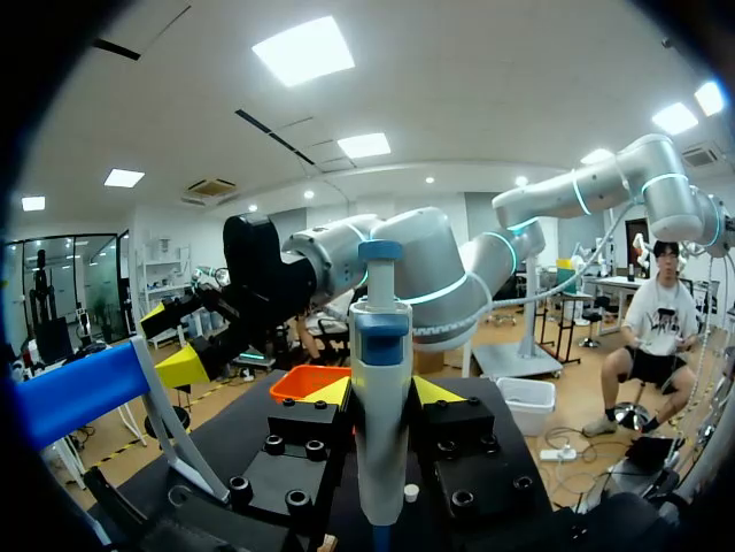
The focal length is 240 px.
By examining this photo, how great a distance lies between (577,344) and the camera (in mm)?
2279

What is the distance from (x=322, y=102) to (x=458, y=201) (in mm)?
3941

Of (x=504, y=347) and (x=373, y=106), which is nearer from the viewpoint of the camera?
(x=373, y=106)

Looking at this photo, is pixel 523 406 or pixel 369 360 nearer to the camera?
pixel 369 360

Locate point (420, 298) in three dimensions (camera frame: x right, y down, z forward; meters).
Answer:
(0.047, 0.013, 0.268)

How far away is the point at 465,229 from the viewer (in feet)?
16.497

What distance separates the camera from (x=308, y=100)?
168.6 centimetres

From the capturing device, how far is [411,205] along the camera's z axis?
5.094 m

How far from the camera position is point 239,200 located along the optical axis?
12.602 ft

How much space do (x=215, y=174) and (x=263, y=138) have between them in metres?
1.226

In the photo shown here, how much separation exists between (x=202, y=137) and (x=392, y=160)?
2.716m

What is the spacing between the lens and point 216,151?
2125mm

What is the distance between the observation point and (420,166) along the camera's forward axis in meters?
3.408

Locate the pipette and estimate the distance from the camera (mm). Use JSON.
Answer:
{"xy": [379, 381], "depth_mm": 88}

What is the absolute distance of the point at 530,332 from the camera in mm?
2029

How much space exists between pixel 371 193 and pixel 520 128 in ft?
11.073

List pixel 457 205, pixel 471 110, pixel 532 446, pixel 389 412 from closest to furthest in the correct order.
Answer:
pixel 389 412, pixel 532 446, pixel 471 110, pixel 457 205

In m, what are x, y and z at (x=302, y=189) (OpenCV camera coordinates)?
(-1.405, -1.809, 4.109)
